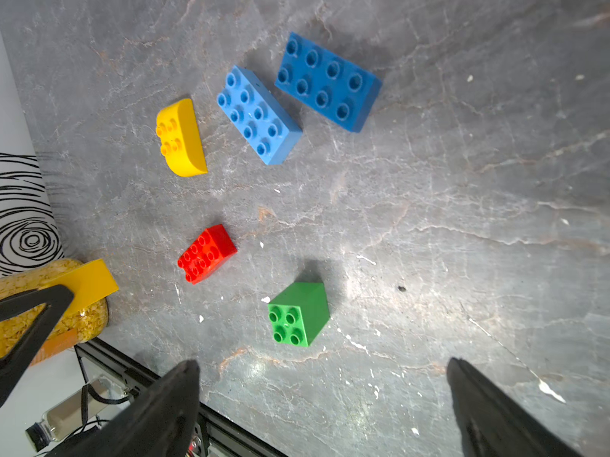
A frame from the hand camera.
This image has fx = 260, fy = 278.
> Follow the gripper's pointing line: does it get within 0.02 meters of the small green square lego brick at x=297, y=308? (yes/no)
no
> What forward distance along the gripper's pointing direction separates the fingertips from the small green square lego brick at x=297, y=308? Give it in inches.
~3.2 inches
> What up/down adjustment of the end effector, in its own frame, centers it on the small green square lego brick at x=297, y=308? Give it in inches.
down by 1.8 inches
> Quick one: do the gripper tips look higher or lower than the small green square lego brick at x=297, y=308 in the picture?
lower
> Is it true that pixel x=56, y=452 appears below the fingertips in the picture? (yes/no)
yes
